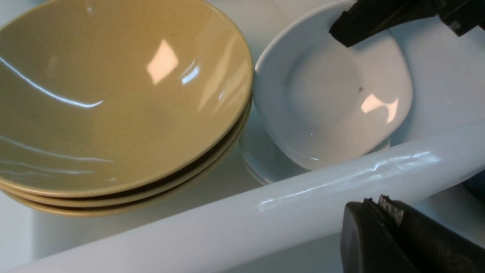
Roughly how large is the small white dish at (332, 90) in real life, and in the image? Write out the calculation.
Physical span ~ 12.6 cm
Edges: (269, 134), (394, 39)
Span in pixels = sqrt((394 - 269)**2 + (134 - 39)**2) = 157 px
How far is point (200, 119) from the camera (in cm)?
29.7
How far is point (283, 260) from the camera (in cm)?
27.8
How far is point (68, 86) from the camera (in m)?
0.315
